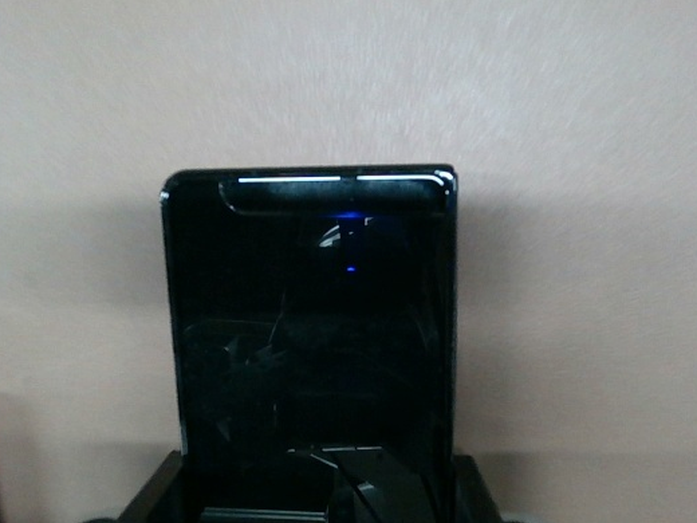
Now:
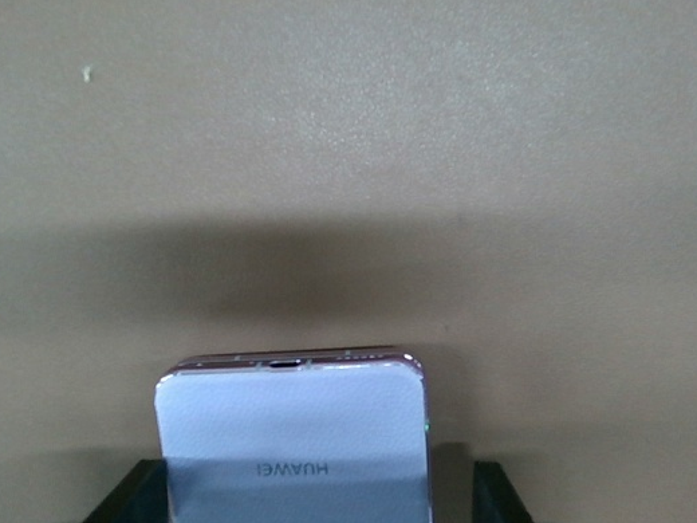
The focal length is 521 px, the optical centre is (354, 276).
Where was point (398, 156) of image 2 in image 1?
out of view
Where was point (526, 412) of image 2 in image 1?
[105, 464]
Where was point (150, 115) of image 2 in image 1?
out of view
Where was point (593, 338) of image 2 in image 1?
[162, 401]
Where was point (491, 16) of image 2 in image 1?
[37, 84]
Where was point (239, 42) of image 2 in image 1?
out of view
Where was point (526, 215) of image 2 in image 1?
[87, 277]
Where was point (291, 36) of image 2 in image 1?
out of view
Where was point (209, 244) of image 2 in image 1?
out of view
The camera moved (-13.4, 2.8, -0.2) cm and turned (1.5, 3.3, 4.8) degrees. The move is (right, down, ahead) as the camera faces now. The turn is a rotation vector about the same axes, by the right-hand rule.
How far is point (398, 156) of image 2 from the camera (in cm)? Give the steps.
In image 1: out of view, so can't triangulate
Depth ≈ 14.4 cm
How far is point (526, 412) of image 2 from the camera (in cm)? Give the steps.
In image 1: (105, 464)
Lens distortion: small
Corrected for the turn = (105, 464) rotated by (-1.5, -3.3, -4.8) degrees = (82, 508)
Disparity in x = 82 - 526 = -444 px
Pixels from centre = 82 - 354 = -272 px
Depth = (focal length × move right - pixels from centre × move ahead) / disparity = (521 × (-13.4) - (-272) × (-0.2)) / (-444) = (-6981.4 - 54.4) / (-444) = -7035.8 / (-444) = 15.8 cm
